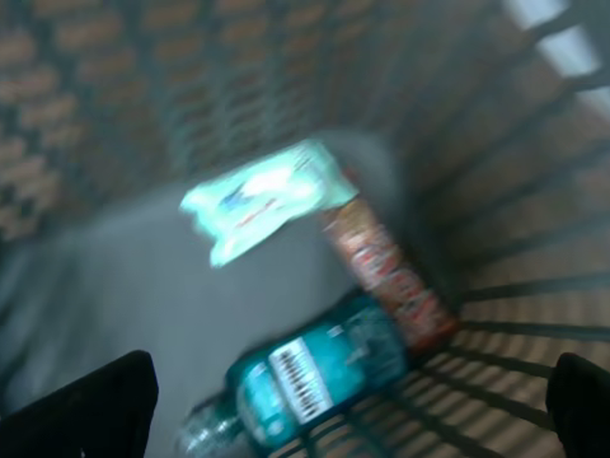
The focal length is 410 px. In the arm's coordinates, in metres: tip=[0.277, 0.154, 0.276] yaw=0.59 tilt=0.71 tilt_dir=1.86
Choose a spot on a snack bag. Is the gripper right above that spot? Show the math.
Snack bag: pixel (291, 185)
Going straight down, the gripper lands at: (269, 336)
Gap right in the picture ≈ 0.011 m
Gap up in the picture ≈ 0.124 m
Picture right, in the arm's axes = (cos(yaw), sin(yaw)) = (cos(0.59), sin(0.59)) = (0.831, 0.556)
Picture up, in the arm's axes = (-sin(yaw), cos(yaw)) = (-0.556, 0.831)
Move = gap right × picture right + gap up × picture up = 0.011 × (0.831, 0.556) + 0.124 × (-0.556, 0.831) = (-0.060, 0.109) m
Goal = tip + move = (0.277, 0.154) + (-0.060, 0.109) = (0.217, 0.263) m
Distance to move = √((-0.060)² + 0.109²) = 0.124 m
Lined up (within 0.02 m)? 0.124 ≥ 0.02, so no
